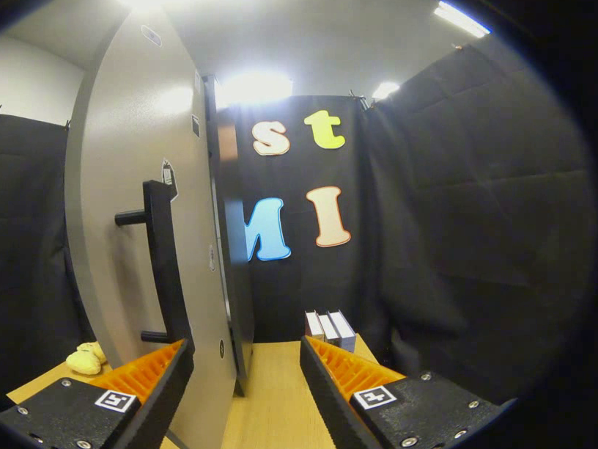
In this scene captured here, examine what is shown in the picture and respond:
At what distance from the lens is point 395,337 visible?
95.9cm

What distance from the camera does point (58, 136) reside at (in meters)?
0.753

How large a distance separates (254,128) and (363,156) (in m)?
0.553

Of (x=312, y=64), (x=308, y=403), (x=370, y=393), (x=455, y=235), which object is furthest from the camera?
(x=312, y=64)

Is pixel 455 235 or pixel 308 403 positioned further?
pixel 455 235

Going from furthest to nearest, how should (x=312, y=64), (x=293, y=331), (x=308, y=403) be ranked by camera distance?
(x=312, y=64) > (x=293, y=331) > (x=308, y=403)

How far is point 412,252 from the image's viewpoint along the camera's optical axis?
3.102 ft

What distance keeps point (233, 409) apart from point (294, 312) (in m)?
0.620

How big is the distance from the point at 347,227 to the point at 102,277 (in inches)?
40.37

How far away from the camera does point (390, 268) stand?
1015 millimetres

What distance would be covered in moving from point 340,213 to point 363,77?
1992mm

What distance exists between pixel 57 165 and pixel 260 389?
1.556 metres

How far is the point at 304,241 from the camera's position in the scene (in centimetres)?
105.4

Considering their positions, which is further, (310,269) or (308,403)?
(310,269)

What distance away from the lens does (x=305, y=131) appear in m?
1.103

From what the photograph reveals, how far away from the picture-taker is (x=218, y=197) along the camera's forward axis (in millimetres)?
432

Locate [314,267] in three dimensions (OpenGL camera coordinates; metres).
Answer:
(0.073, -0.214, -1.045)

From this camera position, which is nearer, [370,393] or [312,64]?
[370,393]

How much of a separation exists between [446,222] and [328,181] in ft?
1.830

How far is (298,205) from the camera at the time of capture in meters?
1.069

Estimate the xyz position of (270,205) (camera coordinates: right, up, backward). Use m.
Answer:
(-0.127, 0.100, -1.064)

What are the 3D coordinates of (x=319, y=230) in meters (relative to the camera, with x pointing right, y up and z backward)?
(0.094, -0.027, -1.062)

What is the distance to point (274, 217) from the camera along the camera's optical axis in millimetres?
1058
